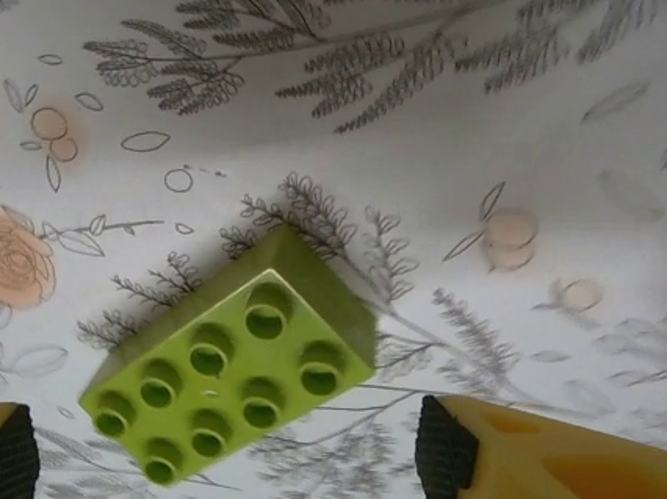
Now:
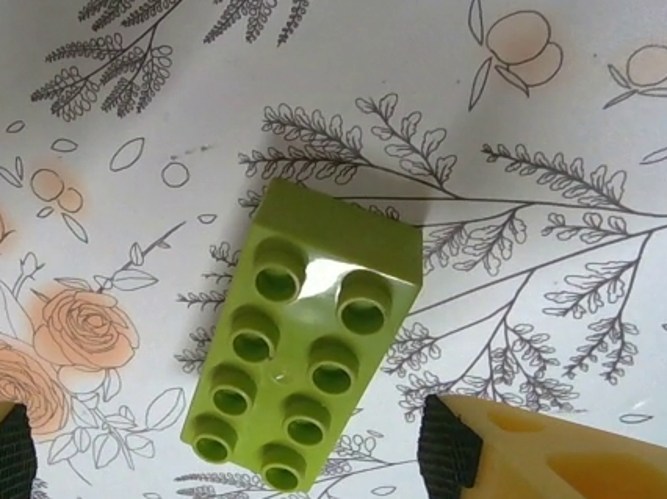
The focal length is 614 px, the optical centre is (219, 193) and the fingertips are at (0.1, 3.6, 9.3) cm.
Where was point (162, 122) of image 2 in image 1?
[195, 133]
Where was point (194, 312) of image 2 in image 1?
[121, 296]
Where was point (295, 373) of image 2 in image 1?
[224, 394]
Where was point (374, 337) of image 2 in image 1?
[314, 397]
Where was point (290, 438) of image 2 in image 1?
[188, 443]
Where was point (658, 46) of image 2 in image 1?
[595, 284]
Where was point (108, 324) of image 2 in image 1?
[30, 268]
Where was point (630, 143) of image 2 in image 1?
[533, 339]
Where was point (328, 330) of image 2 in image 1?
[274, 375]
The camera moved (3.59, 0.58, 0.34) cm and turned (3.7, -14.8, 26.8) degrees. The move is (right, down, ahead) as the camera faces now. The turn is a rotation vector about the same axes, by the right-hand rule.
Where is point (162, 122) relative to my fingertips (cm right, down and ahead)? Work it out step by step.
In image 1: (195, 133)
Lens distortion: small
With the camera's turn undone = (195, 133) rotated by (-3.7, 14.8, -26.8) degrees = (334, 151)
Parallax in x = 334 - 162 = 172 px
Pixels from centre = 334 - 219 = 115 px
Depth = (focal length · move right - pixels from centre · move ahead) / parallax = (614 · 3.59 - 115 · 0.34) / 172 = (2204.26 - 39.1) / 172 = 2165.16 / 172 = 12.6 cm
Right of the camera = (x - centre x) · depth / focal length = (162 - 219) · 12.6 / 614 = -1.2 cm
Down from the camera = (y - centre y) · depth / focal length = (122 - 193) · 12.6 / 614 = -1.5 cm
From the fingertips = (right, down, depth) - fingertips = (-1.2, -1.5, 12.6) - (0.1, 3.6, 9.3) = (-1.3, -5.1, 3.3) cm
Is that point where the fingertips would close? no
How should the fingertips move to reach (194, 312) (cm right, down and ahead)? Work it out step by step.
In image 1: (121, 296)
Lens distortion: small
With the camera's turn undone = (121, 296) rotated by (-3.7, 14.8, -26.8) degrees = (342, 333)
Parallax in x = 342 - 194 = 148 px
Pixels from centre = 342 - 219 = 123 px
Depth = (focal length · move right - pixels from centre · move ahead) / parallax = (614 · 3.59 - 123 · 0.34) / 148 = (2204.26 - 41.82) / 148 = 2162.44 / 148 = 14.6 cm
Right of the camera = (x - centre x) · depth / focal length = (194 - 219) · 14.6 / 614 = -0.6 cm
Down from the camera = (y - centre y) · depth / focal length = (312 - 193) · 14.6 / 614 = 2.8 cm
From the fingertips = (right, down, depth) - fingertips = (-0.6, 2.8, 14.6) - (0.1, 3.6, 9.3) = (-0.7, -0.8, 5.3) cm
Is that point where the fingertips would close? no
